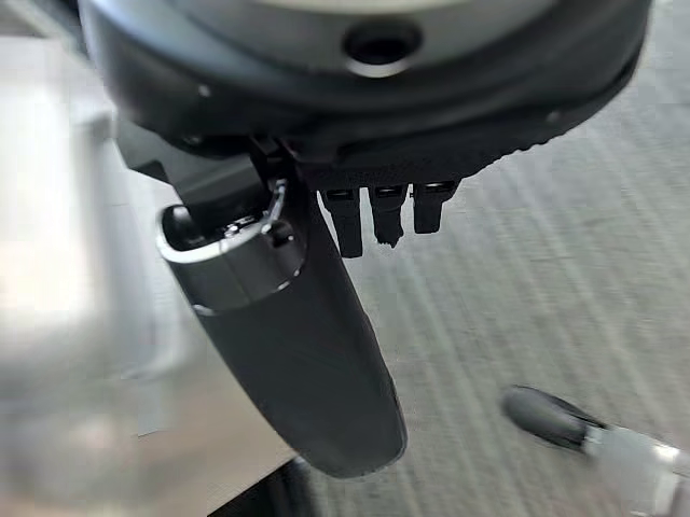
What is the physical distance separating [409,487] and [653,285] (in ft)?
1.737

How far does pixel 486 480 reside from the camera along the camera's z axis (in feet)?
1.748

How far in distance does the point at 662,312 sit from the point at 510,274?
230mm

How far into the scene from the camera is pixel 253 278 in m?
0.064

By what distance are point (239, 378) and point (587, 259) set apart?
66.8 cm

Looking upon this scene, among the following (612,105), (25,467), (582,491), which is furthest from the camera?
(612,105)

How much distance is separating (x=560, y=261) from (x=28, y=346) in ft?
2.237

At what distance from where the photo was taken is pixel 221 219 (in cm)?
6.4

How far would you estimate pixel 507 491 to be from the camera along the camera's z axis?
521 millimetres

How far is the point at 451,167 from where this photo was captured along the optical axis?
7.2cm

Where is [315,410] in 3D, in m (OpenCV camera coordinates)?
(-0.008, 0.038, 0.086)

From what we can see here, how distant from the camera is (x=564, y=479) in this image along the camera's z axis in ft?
1.652

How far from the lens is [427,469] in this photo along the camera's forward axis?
1.837 feet

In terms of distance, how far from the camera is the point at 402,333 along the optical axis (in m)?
0.624

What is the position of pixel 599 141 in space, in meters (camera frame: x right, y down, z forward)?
(0.481, -0.239, 0.615)

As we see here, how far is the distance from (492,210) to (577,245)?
155 mm

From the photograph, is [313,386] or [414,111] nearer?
[414,111]

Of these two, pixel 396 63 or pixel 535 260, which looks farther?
pixel 535 260

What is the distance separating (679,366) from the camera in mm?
500

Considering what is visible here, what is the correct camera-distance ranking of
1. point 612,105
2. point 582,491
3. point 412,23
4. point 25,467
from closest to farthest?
1. point 412,23
2. point 25,467
3. point 582,491
4. point 612,105

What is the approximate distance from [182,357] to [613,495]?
648 mm

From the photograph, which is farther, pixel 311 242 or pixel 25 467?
pixel 25 467

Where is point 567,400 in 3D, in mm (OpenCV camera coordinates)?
(361, 213, 528)
